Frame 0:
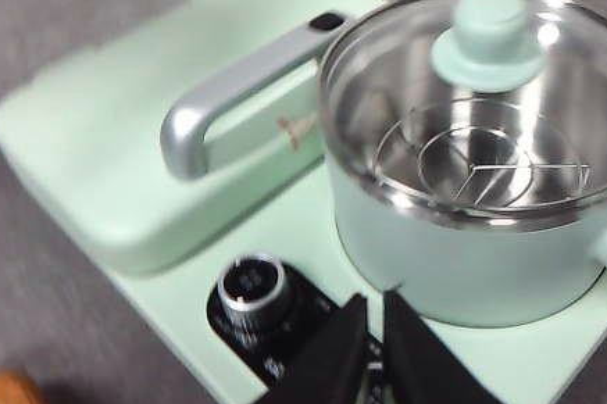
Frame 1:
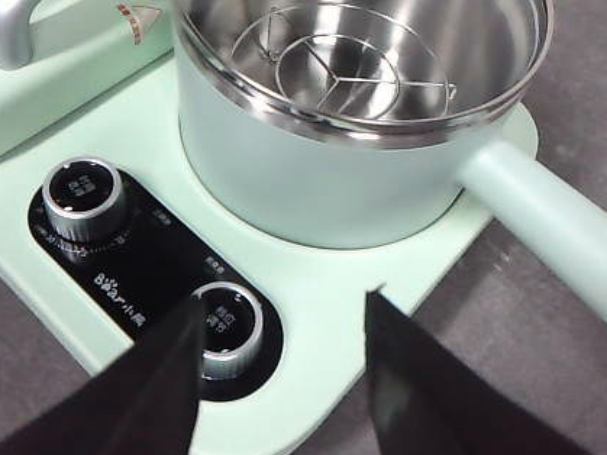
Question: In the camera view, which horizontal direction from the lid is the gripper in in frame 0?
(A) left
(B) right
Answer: A

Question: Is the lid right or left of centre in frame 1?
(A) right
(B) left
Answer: A

